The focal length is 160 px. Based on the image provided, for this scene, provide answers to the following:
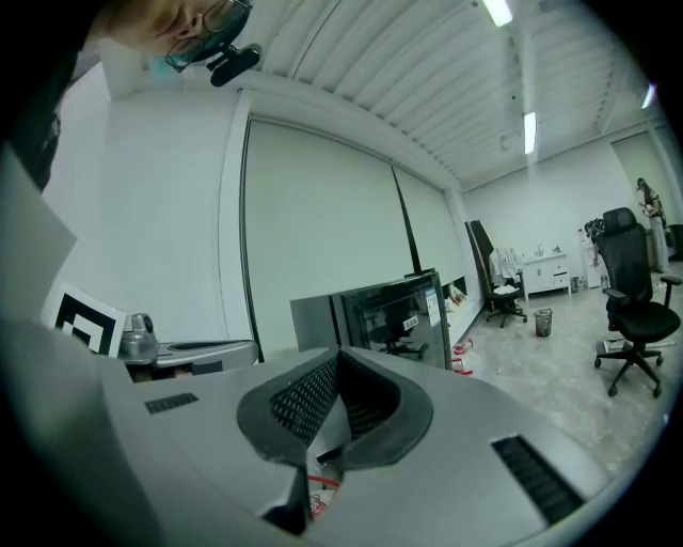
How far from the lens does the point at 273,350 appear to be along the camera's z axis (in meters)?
0.79

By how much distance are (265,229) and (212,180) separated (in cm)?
41.3

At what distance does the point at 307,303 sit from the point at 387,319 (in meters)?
0.23

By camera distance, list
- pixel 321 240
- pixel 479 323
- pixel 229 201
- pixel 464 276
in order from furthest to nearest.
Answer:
pixel 464 276, pixel 479 323, pixel 321 240, pixel 229 201

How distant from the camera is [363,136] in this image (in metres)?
1.52

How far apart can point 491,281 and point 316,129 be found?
3496 millimetres

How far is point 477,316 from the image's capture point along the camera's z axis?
7.374 ft

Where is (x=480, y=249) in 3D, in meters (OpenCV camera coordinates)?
(2.725, -0.410, 2.583)

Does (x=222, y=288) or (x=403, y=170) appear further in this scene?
(x=403, y=170)

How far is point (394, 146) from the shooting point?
1.74 m

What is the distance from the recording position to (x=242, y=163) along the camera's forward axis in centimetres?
88.3

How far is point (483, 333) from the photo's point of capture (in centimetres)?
172.2

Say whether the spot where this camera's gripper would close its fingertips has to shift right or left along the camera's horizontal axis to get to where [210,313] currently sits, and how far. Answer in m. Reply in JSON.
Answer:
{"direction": "left", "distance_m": 0.571}

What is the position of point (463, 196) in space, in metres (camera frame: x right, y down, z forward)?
(3.106, -1.898, 3.330)

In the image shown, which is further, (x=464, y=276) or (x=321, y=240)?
(x=464, y=276)

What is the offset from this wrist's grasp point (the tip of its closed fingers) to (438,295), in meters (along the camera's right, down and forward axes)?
(0.315, 0.028, 0.364)

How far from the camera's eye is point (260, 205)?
92.6 cm

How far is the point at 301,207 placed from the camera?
1.09m

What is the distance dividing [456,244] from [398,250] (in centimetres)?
191.3

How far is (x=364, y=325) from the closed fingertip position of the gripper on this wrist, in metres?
0.21

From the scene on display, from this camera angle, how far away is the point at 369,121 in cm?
144.3

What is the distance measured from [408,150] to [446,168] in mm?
1487

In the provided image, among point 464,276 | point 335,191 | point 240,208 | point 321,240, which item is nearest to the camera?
point 240,208

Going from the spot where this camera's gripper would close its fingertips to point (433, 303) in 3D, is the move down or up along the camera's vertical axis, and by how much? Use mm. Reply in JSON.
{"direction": "down", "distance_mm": 50}

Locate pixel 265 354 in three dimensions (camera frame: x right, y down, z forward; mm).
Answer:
(-413, 450, 761)

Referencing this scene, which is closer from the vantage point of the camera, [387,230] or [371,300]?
[371,300]

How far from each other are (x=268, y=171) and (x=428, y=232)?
2.06 m
